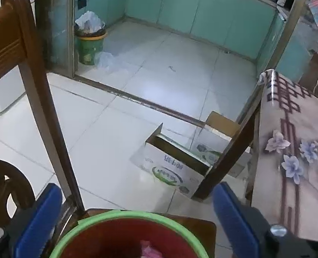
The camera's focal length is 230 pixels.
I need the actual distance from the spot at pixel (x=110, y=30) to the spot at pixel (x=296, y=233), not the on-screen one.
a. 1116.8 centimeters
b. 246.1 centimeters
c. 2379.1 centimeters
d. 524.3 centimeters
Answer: b.
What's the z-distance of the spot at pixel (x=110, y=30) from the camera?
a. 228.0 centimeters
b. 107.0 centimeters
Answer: a.
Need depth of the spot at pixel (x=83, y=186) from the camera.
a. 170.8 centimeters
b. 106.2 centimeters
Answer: b.
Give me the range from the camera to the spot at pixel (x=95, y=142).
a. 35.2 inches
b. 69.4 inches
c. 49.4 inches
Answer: c.
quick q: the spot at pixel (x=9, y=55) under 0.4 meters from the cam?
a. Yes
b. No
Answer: a.
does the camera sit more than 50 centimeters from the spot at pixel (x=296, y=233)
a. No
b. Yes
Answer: a.
